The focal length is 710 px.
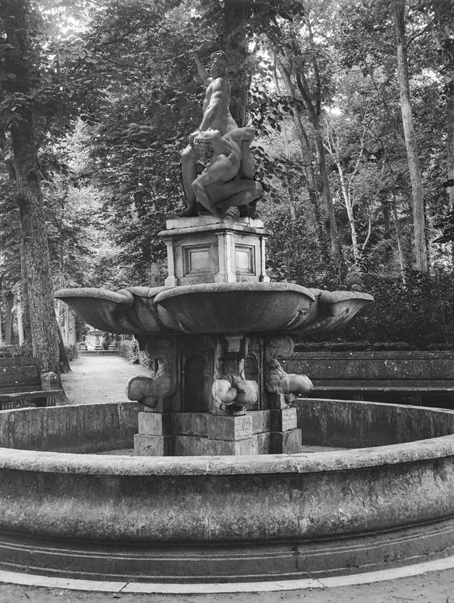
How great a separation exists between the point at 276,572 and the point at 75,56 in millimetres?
14528

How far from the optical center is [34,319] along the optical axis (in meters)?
15.3

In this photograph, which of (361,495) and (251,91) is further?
(251,91)

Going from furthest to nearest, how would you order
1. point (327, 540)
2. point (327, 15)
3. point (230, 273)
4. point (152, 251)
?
point (327, 15)
point (152, 251)
point (230, 273)
point (327, 540)

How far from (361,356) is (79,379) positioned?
41.1 ft

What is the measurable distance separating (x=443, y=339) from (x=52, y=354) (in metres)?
8.11

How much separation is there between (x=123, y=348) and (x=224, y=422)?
3809 centimetres

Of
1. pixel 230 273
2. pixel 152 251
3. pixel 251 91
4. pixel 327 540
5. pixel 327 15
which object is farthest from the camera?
pixel 327 15

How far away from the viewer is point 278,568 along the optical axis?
13.4 ft

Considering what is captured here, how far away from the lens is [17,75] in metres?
15.8

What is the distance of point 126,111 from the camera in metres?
19.6

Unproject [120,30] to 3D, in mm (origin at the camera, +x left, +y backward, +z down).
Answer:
(2727, -18188, -6938)

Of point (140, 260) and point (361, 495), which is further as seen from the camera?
point (140, 260)

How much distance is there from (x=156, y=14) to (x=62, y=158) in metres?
5.52

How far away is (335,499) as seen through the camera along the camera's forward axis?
167 inches

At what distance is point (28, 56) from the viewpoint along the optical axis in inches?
618

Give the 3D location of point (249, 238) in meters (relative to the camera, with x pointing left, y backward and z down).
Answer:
(-0.21, -6.89, -0.61)

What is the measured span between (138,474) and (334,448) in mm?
4518

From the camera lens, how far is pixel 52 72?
53.3 feet

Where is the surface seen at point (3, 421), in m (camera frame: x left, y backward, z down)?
(2.30, -7.30, 1.24)

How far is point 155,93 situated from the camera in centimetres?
1717

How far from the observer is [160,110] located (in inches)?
678
